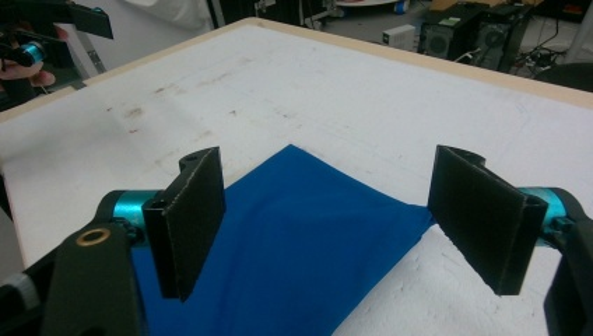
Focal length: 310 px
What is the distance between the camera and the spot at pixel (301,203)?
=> About 27.5 cm from the camera.
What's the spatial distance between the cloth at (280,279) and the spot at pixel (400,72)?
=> Looks like 34.9 cm.
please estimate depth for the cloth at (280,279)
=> I'd say 22.4 cm.
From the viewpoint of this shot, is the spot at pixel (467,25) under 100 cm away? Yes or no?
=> no
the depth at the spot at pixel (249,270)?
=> Around 23.3 cm.
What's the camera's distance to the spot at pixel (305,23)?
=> It's about 218.4 cm away.
